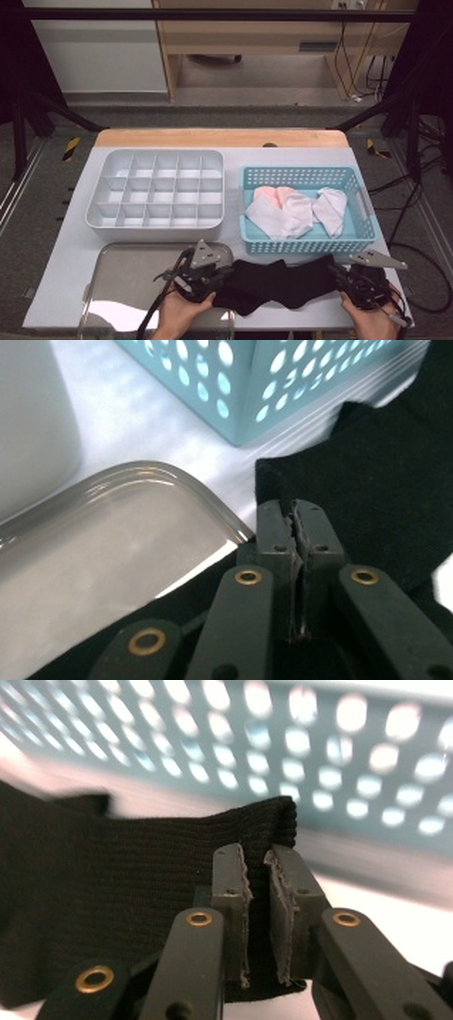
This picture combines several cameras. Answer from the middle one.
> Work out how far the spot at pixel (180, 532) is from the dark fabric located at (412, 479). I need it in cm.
Looks like 12.7 cm.
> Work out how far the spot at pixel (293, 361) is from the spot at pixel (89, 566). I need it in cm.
Looks like 12.5 cm.
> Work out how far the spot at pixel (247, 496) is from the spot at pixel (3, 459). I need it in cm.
Looks like 9.9 cm.
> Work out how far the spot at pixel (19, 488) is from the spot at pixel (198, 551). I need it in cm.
Looks like 7.4 cm.
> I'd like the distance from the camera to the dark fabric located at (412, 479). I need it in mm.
Its depth is about 166 mm.
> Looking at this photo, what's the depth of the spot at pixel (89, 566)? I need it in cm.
Estimated at 13.5 cm.
